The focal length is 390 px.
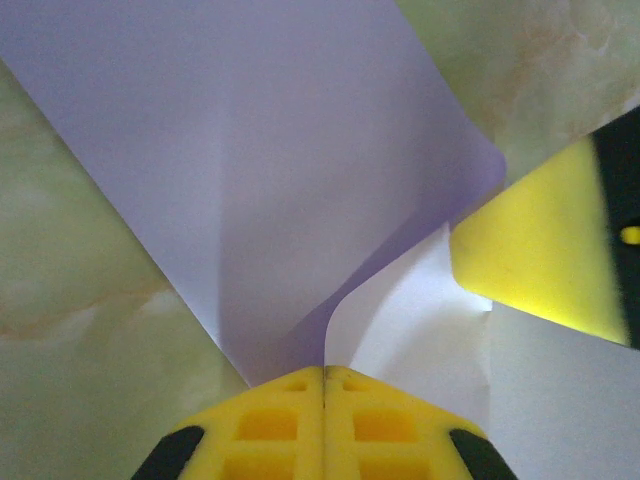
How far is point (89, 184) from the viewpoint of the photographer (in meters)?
0.085

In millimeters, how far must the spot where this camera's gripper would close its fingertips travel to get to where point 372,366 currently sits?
15

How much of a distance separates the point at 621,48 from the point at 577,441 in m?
0.146

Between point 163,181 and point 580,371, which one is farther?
point 580,371

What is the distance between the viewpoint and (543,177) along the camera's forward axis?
0.241 ft

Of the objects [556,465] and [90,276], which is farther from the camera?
[556,465]

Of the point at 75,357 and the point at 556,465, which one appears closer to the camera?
the point at 75,357

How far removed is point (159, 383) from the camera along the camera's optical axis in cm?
8.5

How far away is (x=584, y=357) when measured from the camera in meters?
0.127

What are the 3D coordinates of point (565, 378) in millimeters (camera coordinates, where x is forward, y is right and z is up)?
(123, 78, -44)

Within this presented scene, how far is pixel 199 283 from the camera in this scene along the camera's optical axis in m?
0.090

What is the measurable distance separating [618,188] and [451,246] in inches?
1.56

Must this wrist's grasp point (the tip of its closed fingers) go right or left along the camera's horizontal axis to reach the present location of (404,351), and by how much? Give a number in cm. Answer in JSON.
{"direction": "right", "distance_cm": 2.2}

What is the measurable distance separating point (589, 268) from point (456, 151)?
0.200 feet

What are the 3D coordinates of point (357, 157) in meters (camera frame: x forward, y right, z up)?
(0.108, 0.010, 0.023)

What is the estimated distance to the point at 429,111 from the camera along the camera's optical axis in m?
0.118

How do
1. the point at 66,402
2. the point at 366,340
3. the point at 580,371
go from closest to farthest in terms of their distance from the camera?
the point at 66,402, the point at 366,340, the point at 580,371

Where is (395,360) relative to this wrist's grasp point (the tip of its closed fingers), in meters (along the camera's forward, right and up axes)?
(0.009, 0.019, -0.002)

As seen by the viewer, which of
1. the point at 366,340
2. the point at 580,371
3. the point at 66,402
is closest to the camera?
the point at 66,402

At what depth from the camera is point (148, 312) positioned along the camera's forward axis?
8.6 cm

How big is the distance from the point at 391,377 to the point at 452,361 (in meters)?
0.020

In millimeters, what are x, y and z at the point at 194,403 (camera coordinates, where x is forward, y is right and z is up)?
(87, -28, -36)

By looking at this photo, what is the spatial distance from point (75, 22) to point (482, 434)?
0.384 feet

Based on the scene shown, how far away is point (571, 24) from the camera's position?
0.474 ft

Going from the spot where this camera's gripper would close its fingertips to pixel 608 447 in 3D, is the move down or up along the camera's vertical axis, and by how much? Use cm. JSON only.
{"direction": "down", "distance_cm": 3.7}

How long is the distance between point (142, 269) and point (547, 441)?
0.125 metres

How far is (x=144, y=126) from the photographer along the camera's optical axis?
9.0 cm
